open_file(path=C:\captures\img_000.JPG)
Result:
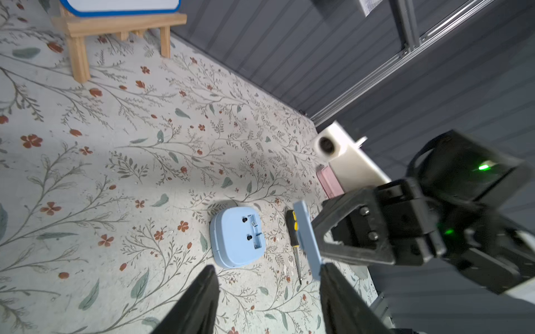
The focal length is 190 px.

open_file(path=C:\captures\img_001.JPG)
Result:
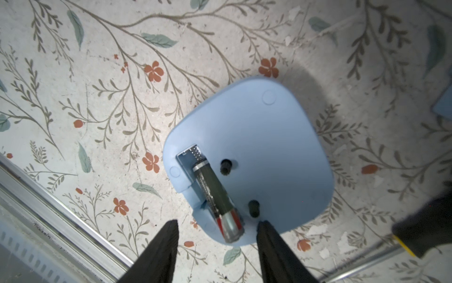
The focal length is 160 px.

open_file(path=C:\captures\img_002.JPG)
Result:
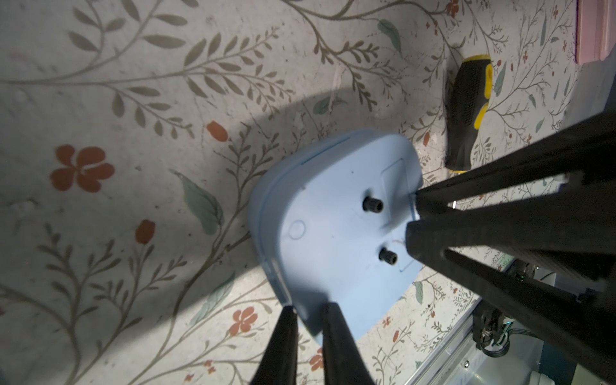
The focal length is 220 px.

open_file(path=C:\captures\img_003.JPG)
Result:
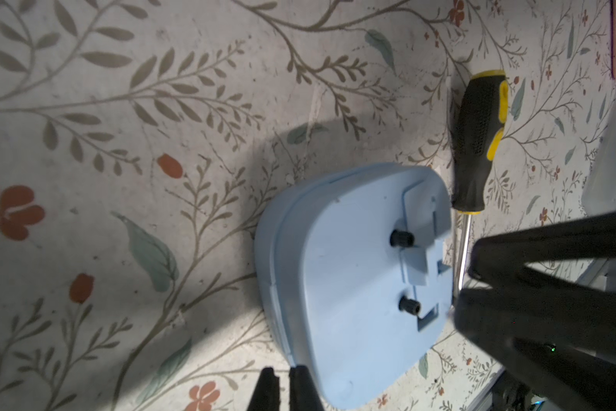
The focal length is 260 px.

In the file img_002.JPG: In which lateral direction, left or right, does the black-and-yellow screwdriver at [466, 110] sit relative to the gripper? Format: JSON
{"estimate": "right"}
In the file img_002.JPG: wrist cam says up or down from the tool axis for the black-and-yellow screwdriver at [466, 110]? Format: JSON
{"estimate": "up"}
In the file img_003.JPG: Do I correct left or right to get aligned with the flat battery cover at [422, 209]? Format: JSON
{"estimate": "right"}
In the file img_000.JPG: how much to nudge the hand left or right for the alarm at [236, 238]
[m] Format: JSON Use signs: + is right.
{"right_m": -0.049}
